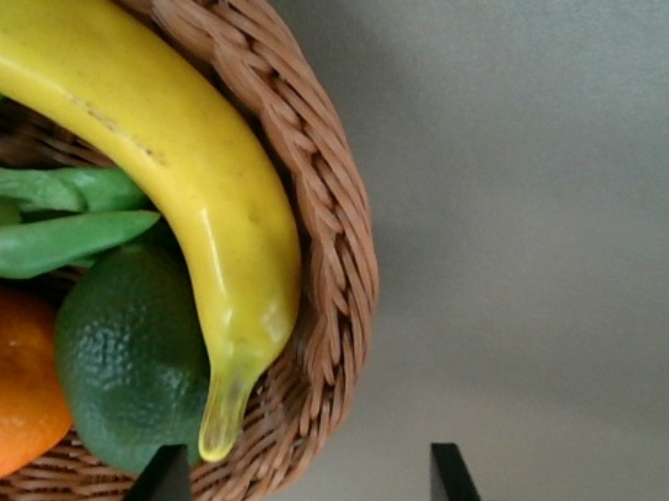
pixel (373,154) depth value (cm): 21.8
more remote of pixel (137,320) and pixel (476,275): pixel (476,275)
pixel (66,198) vs pixel (93,484) farther: pixel (93,484)
which farther pixel (581,243) or pixel (412,400): pixel (412,400)
est. distance pixel (476,275) to pixel (66,198) (cm): 16.0
